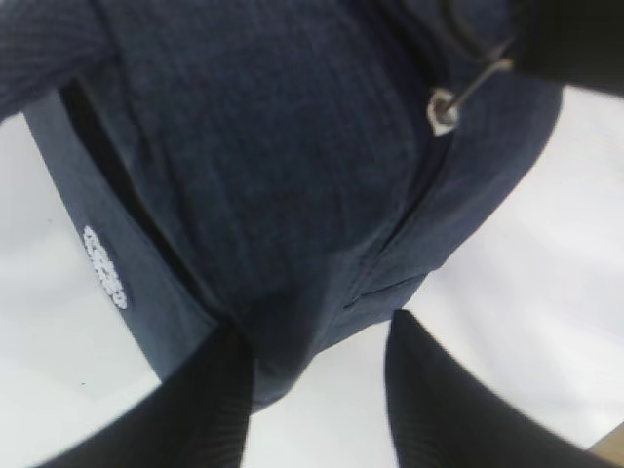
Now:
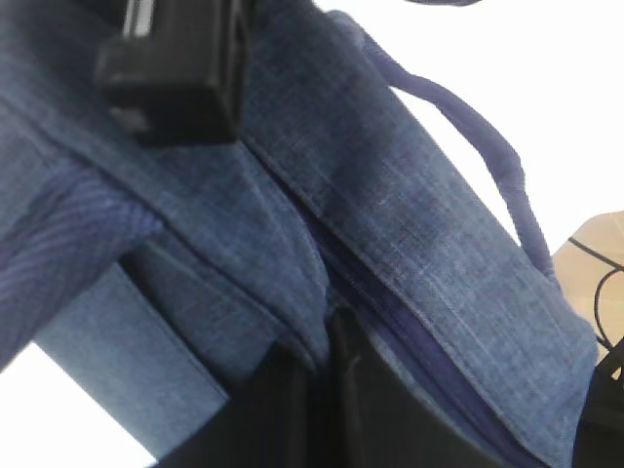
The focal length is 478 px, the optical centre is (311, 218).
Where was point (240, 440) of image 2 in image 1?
on the gripper
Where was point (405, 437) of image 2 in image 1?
on the gripper
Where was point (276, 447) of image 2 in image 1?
on the gripper
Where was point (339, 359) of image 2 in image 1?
on the gripper
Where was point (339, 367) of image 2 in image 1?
on the gripper
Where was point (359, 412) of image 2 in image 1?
on the gripper
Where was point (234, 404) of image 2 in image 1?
on the gripper
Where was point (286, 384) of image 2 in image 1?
on the gripper
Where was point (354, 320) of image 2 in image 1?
on the gripper
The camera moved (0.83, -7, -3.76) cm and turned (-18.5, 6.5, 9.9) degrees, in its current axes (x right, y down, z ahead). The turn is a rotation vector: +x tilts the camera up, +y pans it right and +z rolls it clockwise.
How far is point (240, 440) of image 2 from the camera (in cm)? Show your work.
In image 1: it moves with the camera, so can't triangulate
Depth: about 6.7 cm
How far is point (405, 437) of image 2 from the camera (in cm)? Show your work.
In image 1: it moves with the camera, so can't triangulate
Depth: about 6.8 cm
